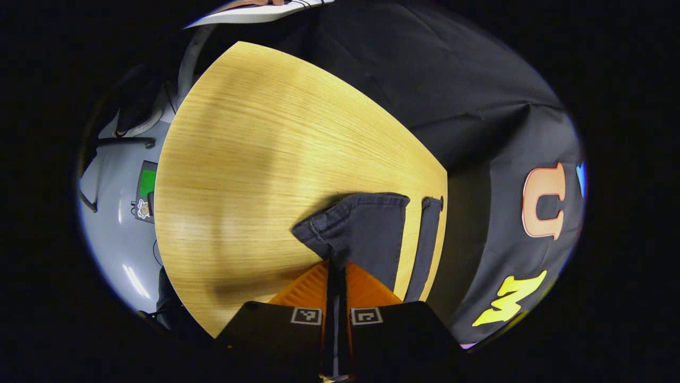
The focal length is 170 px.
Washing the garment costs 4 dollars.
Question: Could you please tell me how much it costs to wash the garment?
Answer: Washing the garment costs 4 dollars.

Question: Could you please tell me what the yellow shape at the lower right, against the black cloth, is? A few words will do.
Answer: A letter M

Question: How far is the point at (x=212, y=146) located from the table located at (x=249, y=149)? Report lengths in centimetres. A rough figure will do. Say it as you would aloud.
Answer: three centimetres

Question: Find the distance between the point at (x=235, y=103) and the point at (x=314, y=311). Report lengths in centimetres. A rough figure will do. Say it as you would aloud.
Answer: fifteen centimetres

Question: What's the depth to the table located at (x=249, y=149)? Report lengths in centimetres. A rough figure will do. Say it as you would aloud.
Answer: ten centimetres

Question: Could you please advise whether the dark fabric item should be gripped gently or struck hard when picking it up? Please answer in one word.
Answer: Gently

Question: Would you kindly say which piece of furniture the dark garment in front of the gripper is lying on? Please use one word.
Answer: Table

